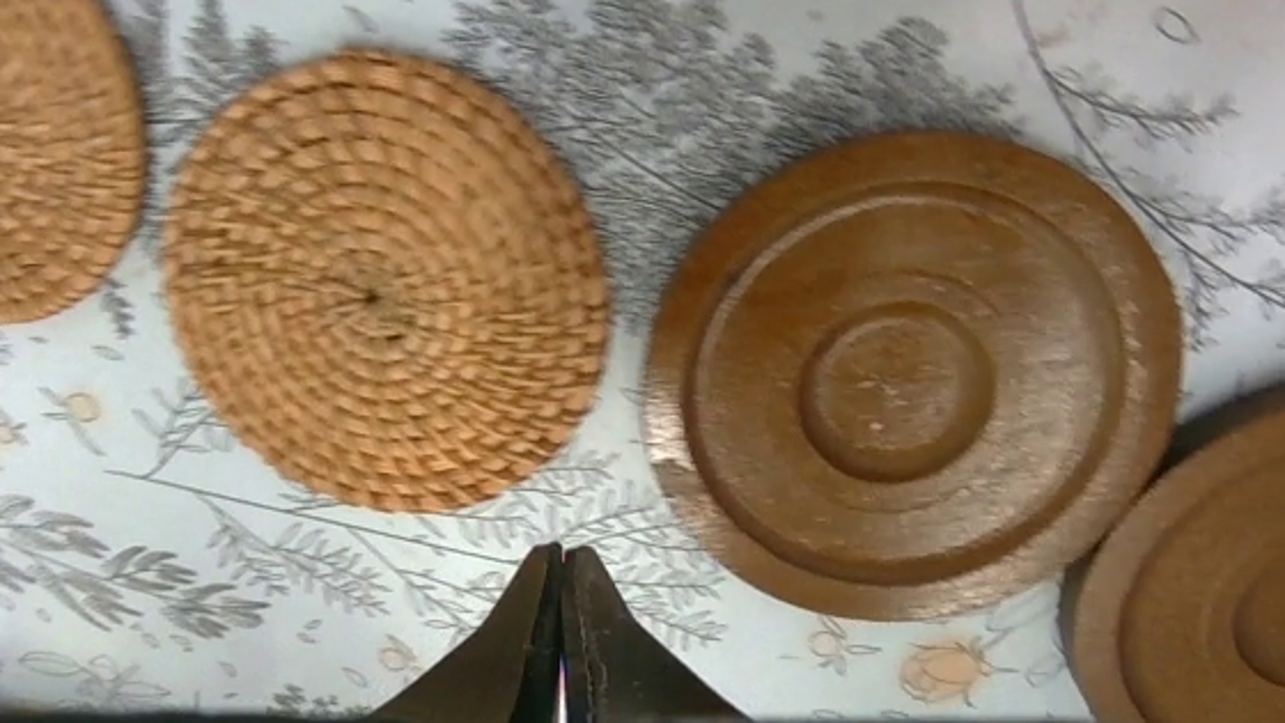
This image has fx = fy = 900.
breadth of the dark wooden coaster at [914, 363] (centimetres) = 11
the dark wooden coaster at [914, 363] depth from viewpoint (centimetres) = 19
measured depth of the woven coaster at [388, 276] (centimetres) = 20
